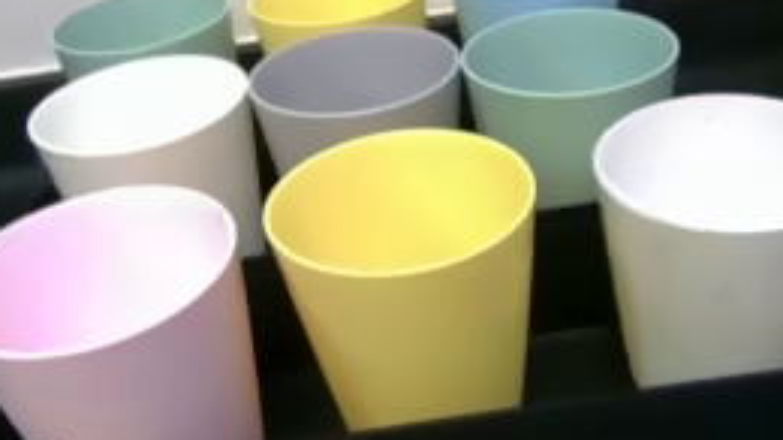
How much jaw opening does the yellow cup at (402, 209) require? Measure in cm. 6.5 cm
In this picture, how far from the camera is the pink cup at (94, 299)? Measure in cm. 29.1 cm
